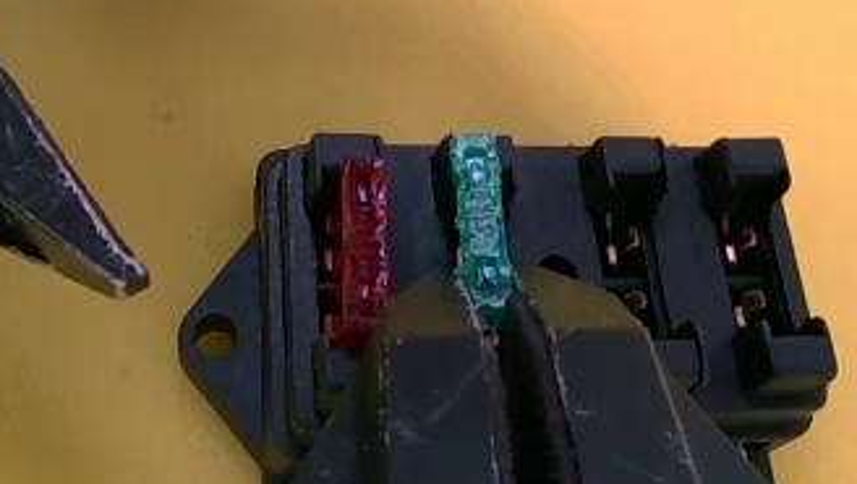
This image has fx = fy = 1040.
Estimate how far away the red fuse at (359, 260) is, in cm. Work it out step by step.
True size ≈ 2.3 cm
Edges: (356, 349), (364, 161)
Size in pixels = √((364 - 356)² + (349 - 161)²) = 188 px
Distance from the camera = focal length · true size / size in pixels = 1040 · 2.3 / 188 = 12.7 cm
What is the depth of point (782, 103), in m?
0.17
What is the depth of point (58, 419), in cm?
13.3
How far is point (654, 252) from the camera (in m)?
0.14
